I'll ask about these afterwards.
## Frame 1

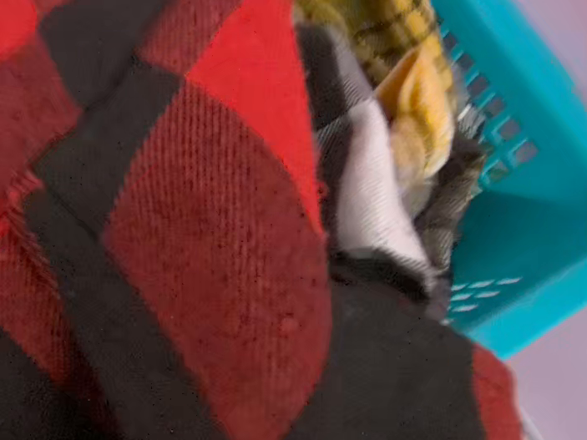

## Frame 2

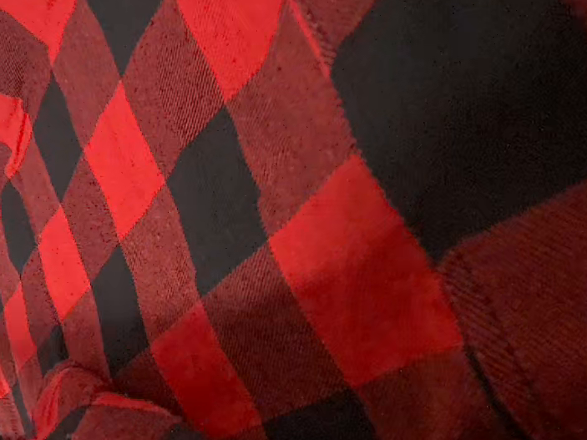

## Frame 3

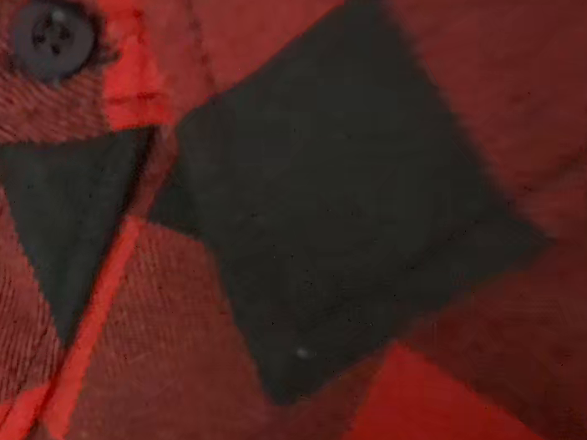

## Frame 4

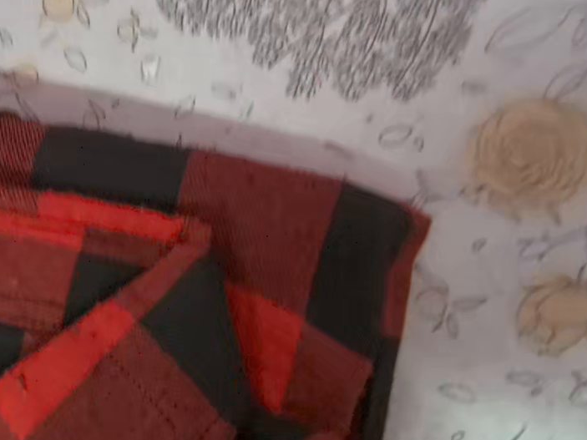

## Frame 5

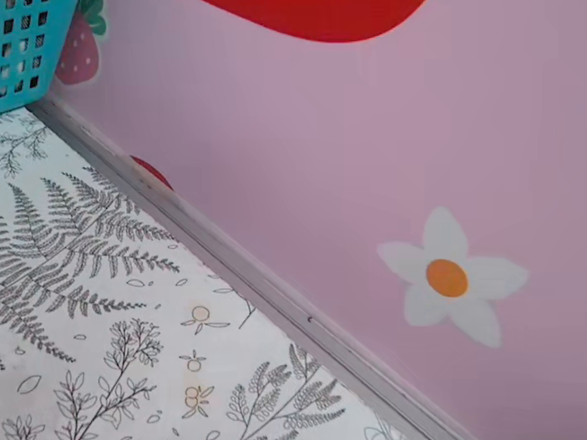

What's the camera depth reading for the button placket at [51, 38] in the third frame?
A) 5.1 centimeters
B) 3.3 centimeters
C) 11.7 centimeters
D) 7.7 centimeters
D
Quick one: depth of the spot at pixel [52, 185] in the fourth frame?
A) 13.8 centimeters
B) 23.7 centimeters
A
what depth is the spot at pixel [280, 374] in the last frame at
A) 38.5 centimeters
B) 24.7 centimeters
B
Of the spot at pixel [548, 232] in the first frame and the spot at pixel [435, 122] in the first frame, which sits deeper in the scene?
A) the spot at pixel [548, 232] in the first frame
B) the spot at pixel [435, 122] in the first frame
A
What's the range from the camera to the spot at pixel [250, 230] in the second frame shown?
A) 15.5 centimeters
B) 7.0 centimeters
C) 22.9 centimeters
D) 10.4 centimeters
A
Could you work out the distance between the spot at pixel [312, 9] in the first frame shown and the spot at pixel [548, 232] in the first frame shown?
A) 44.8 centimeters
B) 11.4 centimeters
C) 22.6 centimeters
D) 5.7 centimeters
B
